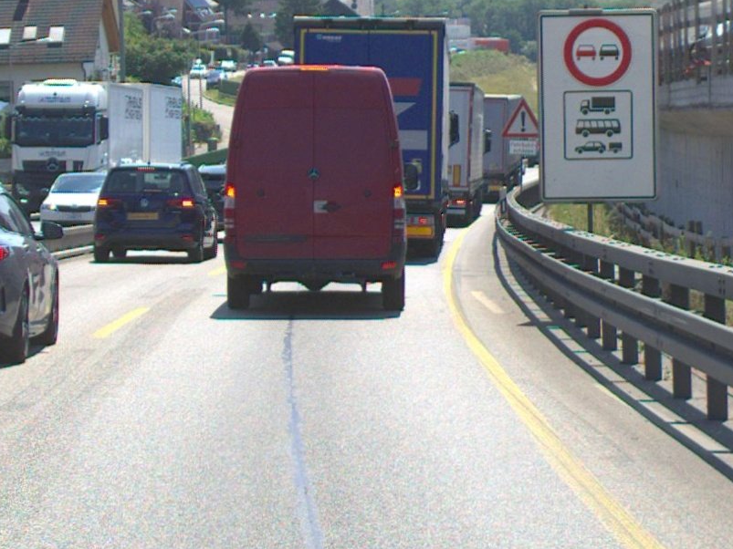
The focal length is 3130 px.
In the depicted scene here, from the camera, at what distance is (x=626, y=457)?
663 inches

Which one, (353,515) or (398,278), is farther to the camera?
(398,278)

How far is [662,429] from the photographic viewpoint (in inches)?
733

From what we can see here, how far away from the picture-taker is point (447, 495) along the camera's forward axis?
1479cm

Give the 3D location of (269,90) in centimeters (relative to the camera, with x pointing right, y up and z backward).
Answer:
(-102, 192, -3289)

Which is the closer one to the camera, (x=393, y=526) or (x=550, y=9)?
(x=393, y=526)

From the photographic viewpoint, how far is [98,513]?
45.7ft

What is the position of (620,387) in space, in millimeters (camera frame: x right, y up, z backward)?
(1796, -795, -22244)

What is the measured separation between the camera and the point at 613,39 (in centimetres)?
3279

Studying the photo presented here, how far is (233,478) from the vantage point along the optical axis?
1543 centimetres

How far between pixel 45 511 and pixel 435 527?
1.79m

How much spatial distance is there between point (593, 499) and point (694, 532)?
1238 millimetres

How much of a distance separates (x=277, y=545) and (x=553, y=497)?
7.70 ft

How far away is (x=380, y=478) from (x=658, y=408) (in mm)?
5143

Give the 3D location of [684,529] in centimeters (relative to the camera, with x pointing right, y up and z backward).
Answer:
(137, -110, -1356)

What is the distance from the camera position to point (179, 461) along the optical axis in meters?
16.2

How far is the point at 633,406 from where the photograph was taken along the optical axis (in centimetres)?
2023

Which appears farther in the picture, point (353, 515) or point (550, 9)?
point (550, 9)

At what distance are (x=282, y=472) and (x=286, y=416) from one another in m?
3.36

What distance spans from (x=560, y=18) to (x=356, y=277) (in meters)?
3.43

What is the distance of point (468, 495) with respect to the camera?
48.4 ft
